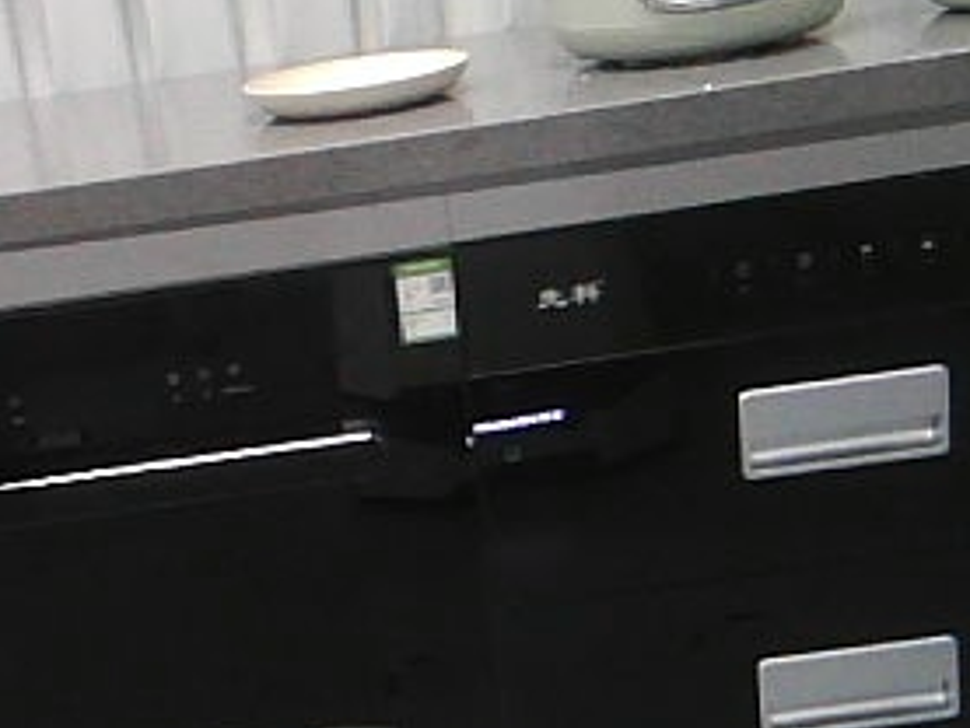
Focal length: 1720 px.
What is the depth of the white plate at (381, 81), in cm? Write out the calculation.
Physical size ≈ 16.9 cm
Edge pixels: (255, 100), (460, 70)
Apparent size = √((460 − 255)² + (100 − 70)²) = 207 px
Distance from the camera = focal length × physical size ÷ apparent size = 1720 × 16.9 ÷ 207 = 140.4 cm
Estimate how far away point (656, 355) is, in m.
1.356
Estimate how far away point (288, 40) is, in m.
1.892
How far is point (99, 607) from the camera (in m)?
1.406
